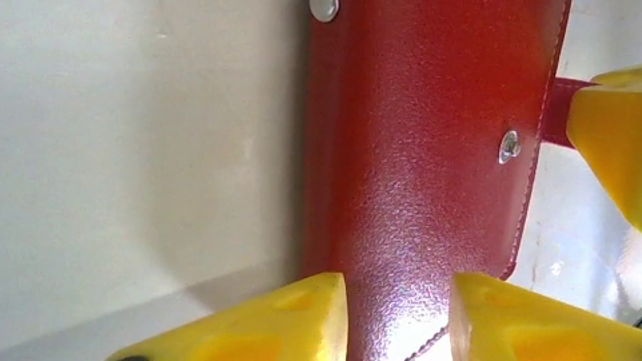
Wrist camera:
- end effector centering move for the stud at pixel column 507, row 144: Right 28 mm and up 5 mm
- the stud at pixel column 507, row 144 approach depth from the jaw tips: 47 mm
